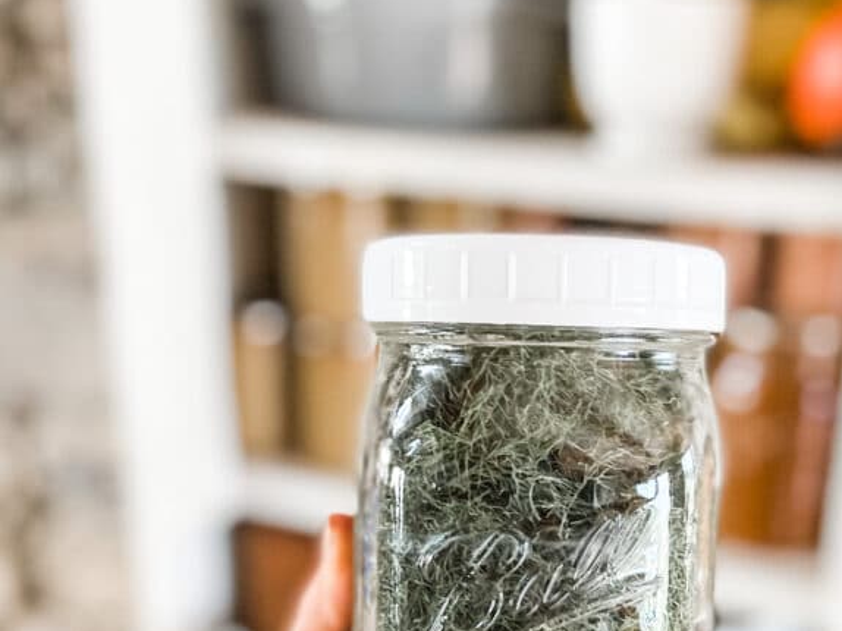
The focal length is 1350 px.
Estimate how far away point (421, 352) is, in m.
0.368
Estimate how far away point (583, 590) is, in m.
0.351
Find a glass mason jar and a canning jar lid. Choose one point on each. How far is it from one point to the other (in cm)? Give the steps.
Glass mason jar: pixel (536, 590), depth ≈ 34.8 cm
Canning jar lid: pixel (546, 282), depth ≈ 34.5 cm
Gap in the image plane ≈ 7.9 cm
Depth gap = 34.8 − 34.5 = 0.3 cm
Total distance = √(gap in the image plane² + depth gap²) = √(7.9² + 0.3²) = 7.9 cm
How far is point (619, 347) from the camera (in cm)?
36.1
